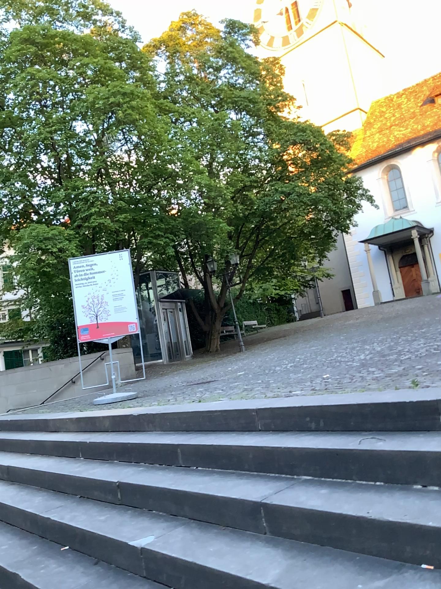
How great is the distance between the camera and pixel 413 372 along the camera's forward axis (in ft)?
12.3

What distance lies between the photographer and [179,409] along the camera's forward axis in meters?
3.76

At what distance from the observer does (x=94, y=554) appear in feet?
8.82

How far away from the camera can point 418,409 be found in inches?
91.3

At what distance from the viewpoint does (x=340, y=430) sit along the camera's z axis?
8.29 ft

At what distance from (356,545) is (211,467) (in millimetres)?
1182

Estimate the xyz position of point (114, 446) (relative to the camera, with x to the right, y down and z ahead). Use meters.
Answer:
(-0.82, 1.24, 3.81)

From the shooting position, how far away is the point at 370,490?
2.02 metres

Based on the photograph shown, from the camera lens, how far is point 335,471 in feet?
7.40

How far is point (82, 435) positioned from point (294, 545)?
2772 mm

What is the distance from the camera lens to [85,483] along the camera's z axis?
345 centimetres

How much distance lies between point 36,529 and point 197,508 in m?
1.34

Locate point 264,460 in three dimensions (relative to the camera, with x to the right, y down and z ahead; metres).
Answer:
(0.24, 0.92, 2.60)

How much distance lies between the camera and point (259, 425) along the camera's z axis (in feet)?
9.88

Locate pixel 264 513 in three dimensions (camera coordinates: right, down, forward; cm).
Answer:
(20, 100, 218)
